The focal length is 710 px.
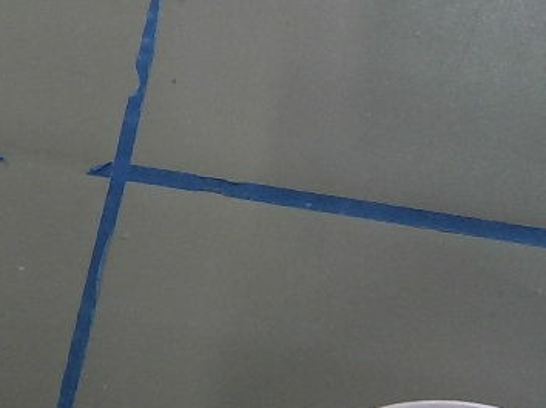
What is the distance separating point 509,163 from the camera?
378 millimetres

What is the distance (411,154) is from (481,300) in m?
0.09

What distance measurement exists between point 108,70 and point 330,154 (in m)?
0.15

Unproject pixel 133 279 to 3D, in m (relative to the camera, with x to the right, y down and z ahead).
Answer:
(-0.079, 0.043, 0.417)

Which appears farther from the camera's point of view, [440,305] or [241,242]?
[241,242]

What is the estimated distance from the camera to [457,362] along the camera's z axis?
0.37 m

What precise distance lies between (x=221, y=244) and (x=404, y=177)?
11.0cm

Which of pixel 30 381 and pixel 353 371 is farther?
pixel 30 381

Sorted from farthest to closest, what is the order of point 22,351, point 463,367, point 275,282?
point 22,351
point 275,282
point 463,367

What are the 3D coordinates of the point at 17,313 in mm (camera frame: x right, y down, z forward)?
(-146, 63, 430)

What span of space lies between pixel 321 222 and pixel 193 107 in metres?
0.10

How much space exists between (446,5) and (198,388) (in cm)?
25.7

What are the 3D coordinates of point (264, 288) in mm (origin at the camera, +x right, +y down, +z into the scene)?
(-5, 47, 399)

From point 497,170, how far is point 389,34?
0.10 m

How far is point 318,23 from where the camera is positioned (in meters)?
0.42

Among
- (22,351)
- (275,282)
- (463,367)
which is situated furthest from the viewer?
(22,351)

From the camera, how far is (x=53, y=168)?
0.44 m

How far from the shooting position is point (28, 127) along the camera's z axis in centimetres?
44.7

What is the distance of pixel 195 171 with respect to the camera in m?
0.42

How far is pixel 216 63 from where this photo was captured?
1.397 feet

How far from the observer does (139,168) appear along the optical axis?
0.43 metres

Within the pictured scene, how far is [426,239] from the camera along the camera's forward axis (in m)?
0.38

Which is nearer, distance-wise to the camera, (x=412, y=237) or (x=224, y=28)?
(x=412, y=237)
